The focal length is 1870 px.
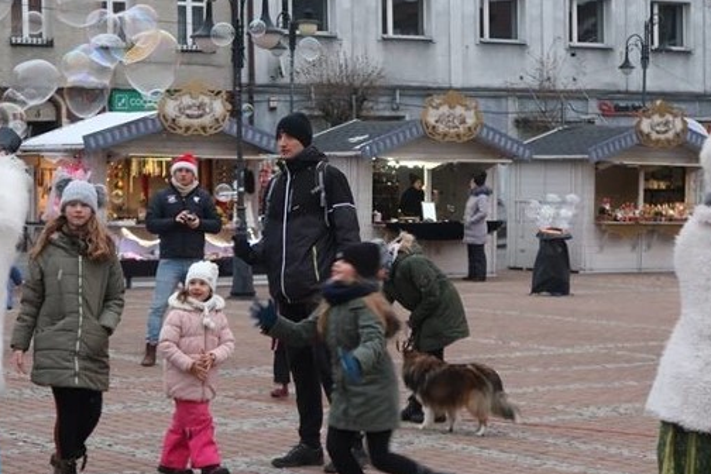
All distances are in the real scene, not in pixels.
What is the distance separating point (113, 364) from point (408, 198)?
1631cm

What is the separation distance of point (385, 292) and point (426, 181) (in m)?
21.1

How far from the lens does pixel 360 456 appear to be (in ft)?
32.2

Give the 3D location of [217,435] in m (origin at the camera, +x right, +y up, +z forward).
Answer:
(-0.87, -1.26, 11.82)

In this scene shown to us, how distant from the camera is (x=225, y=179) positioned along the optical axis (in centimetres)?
3071

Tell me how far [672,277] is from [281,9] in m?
9.98

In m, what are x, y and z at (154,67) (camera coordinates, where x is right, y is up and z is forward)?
(-2.28, 1.93, 21.14)

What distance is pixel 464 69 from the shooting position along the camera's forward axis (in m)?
40.5

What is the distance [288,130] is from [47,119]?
25.3m

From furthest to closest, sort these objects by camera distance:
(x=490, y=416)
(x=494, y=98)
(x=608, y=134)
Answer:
(x=494, y=98), (x=608, y=134), (x=490, y=416)

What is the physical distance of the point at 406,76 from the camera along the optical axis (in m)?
39.7

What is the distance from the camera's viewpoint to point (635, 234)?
3468cm

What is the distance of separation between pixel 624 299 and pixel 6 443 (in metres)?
16.2

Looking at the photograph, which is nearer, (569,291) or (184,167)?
(184,167)

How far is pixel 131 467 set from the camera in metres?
10.4

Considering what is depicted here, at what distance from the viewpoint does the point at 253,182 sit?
3025 cm

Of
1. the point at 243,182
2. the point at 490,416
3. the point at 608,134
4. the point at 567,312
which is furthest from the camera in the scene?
the point at 608,134

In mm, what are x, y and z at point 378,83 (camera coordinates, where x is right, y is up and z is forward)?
(482, 3177, 38786)

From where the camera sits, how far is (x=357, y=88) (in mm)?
37962

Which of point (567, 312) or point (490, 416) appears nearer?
point (490, 416)

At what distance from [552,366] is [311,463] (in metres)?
6.57

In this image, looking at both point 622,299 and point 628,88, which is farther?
point 628,88

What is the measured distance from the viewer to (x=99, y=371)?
30.5 ft
